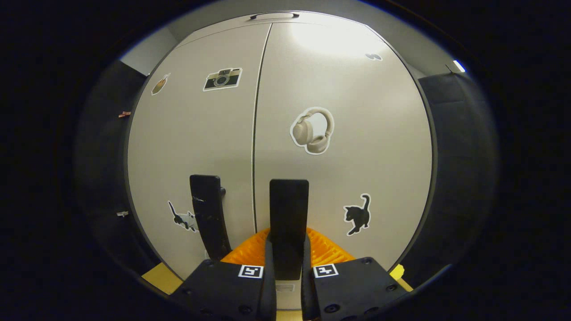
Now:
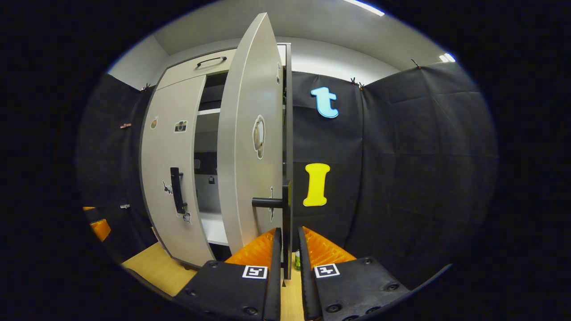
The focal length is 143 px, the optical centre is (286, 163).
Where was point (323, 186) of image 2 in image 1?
hidden
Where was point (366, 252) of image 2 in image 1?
hidden
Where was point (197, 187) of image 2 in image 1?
hidden
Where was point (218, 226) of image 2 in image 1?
hidden
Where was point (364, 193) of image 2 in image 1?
hidden
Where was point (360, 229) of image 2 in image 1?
hidden
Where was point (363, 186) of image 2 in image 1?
hidden
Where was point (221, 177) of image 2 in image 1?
moved
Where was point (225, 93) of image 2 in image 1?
moved
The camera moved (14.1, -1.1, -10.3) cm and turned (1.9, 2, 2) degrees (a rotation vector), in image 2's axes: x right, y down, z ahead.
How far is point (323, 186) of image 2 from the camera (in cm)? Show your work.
Same point in image 1: hidden, so can't triangulate
Estimated depth ≈ 89.5 cm
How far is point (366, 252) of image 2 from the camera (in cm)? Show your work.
Same point in image 1: hidden, so can't triangulate
Estimated depth ≈ 74.6 cm
